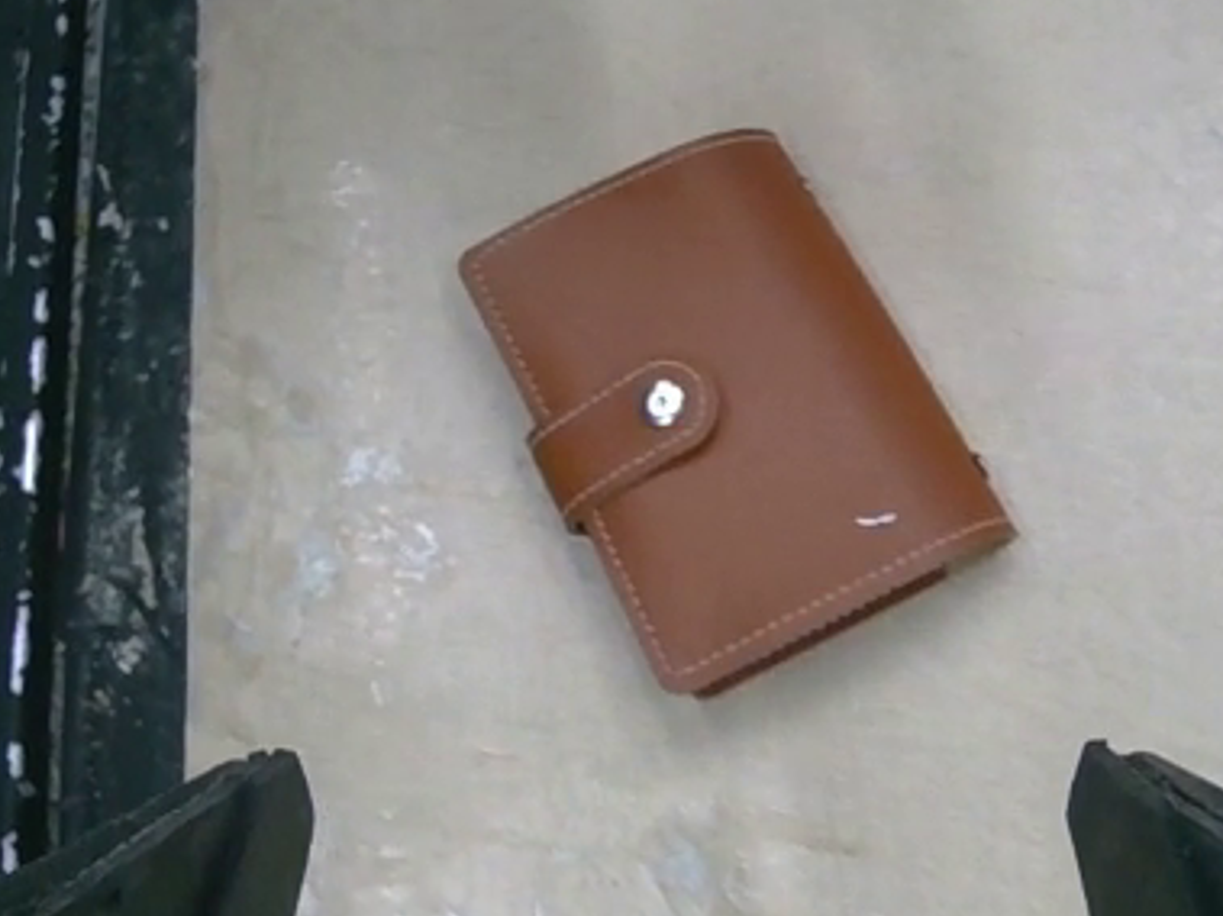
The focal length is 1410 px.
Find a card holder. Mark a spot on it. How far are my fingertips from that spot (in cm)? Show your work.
Where the fingertips would meet: pixel (686, 820), depth ≈ 14.6 cm
Card holder: pixel (756, 459), depth ≈ 27.5 cm
Forward = object depth - fingertip depth = 27.5 - 14.6 = 12.9 cm
Right of the fingertips ≈ 1.2 cm
Down from the fingertips ≈ -3.9 cm
Distance = √(forward² + right² + down²) = √(12.9² + 1.2² + (-3.9)²) = 13.5 cm
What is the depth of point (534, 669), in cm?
29.4
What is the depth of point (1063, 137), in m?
0.32
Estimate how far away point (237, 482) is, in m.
0.32
